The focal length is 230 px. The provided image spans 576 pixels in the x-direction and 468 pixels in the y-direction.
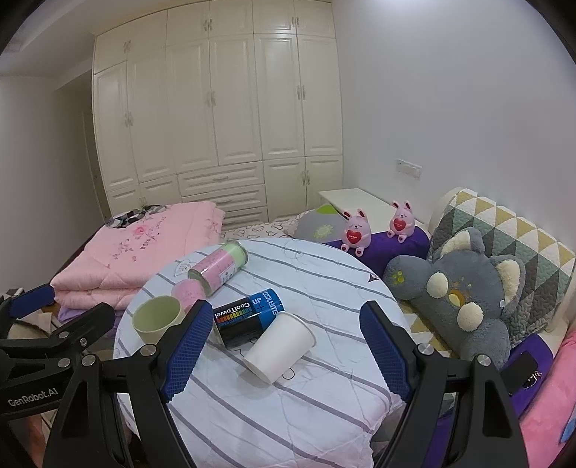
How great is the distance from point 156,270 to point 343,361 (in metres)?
0.814

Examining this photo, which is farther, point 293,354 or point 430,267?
point 430,267

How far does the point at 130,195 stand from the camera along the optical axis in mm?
1754

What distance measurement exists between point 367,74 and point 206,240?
65.10 inches

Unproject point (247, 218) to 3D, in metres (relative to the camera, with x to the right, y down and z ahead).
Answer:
(-0.380, -0.144, 2.152)

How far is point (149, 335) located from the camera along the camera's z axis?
224 millimetres

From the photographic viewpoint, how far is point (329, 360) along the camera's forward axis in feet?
0.943

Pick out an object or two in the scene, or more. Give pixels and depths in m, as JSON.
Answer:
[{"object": "white paper cup", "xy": [279, 347], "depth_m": 0.260}, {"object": "round striped table", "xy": [289, 416], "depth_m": 0.213}]

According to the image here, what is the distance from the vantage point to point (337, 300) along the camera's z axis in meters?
0.402

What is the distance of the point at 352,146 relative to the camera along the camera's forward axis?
1902 millimetres

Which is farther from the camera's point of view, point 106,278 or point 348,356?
point 106,278

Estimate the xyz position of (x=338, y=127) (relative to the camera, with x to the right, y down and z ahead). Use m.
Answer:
(0.479, -1.021, 1.992)

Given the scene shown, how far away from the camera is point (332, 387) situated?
0.247 m

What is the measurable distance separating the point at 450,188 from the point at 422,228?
0.972 ft

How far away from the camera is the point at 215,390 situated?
0.804ft

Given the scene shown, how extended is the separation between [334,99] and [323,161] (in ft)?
2.077

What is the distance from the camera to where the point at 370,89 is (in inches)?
55.23

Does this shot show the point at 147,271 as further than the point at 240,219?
No
